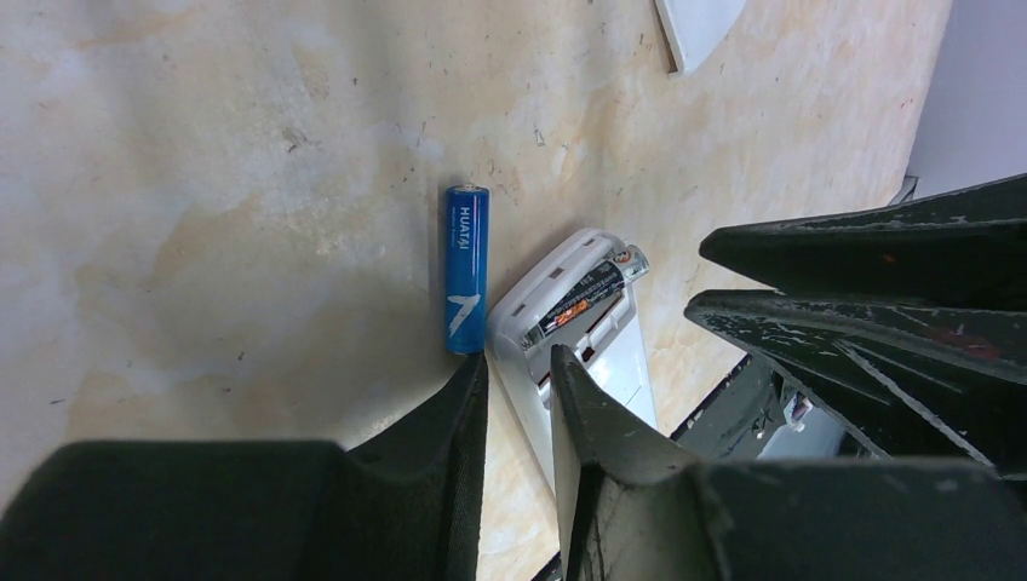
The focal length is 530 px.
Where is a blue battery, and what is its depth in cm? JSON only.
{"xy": [465, 196], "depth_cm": 12.4}
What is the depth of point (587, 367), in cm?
16.6
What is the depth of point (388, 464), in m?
0.071
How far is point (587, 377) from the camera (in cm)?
12.1
